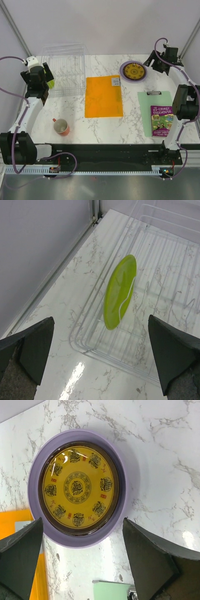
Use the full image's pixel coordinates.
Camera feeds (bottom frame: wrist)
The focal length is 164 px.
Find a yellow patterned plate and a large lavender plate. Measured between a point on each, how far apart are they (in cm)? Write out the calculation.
Yellow patterned plate: at (78, 487), depth ≈ 27.9 cm
Large lavender plate: at (35, 489), depth ≈ 31.9 cm
Offset across the image ≈ 8.5 cm
Depth offset = 31.9 - 27.9 = 4.0 cm
Distance = sqrt(offset across the image^2 + depth offset^2) = sqrt(8.5^2 + 4.0^2) = 9.4 cm
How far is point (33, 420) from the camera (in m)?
0.35
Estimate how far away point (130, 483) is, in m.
0.25
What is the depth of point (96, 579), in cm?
28.5
